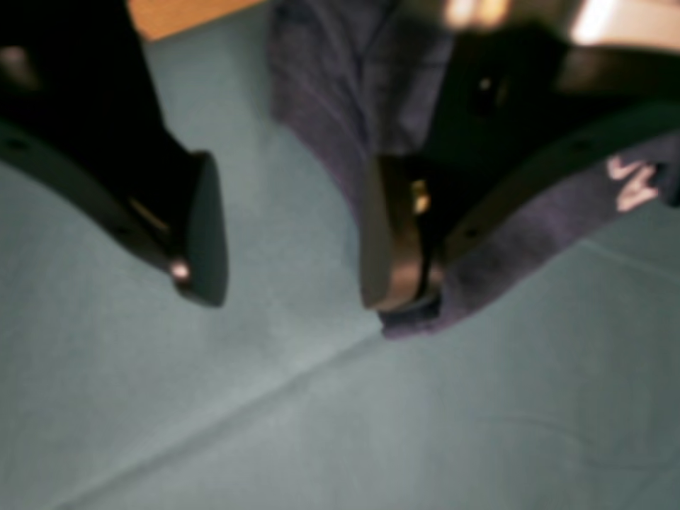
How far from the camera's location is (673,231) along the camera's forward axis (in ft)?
0.96

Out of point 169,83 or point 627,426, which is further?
point 627,426

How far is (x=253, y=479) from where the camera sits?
199 millimetres

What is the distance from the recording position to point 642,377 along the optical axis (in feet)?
0.99

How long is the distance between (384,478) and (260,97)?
0.732ft

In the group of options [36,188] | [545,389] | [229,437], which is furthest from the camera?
[545,389]

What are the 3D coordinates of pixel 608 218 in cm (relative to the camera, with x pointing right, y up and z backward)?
(16.5, 2.3, -26.0)

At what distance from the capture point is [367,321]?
0.21 metres

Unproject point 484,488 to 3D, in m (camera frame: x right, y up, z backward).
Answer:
(0.092, -0.150, -0.259)

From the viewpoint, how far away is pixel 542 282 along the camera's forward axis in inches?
10.05

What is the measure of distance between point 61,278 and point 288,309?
0.348ft

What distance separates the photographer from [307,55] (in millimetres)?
178

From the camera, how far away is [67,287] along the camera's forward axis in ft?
0.51

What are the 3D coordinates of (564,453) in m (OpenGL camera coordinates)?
(0.152, -0.136, -0.282)

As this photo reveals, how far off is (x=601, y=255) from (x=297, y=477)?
0.773 ft

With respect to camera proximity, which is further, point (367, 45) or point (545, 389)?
point (545, 389)

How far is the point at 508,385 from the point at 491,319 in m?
0.05

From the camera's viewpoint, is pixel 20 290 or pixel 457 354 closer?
pixel 20 290

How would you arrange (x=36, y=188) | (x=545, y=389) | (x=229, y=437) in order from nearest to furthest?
1. (x=36, y=188)
2. (x=229, y=437)
3. (x=545, y=389)

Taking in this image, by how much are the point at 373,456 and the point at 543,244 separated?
15.6cm

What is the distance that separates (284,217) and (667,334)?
29.9 centimetres

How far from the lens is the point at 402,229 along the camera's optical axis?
0.255ft

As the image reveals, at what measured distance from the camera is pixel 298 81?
17.9cm
